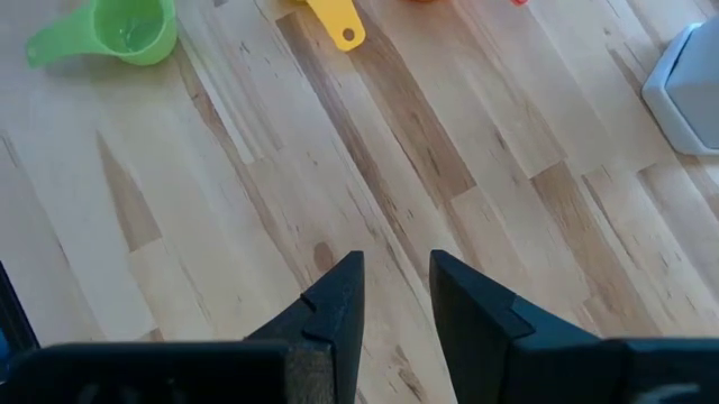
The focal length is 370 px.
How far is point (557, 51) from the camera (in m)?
0.35
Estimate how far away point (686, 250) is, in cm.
32.9
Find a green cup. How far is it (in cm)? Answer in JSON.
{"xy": [124, 28], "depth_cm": 32.8}
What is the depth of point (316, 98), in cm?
34.0
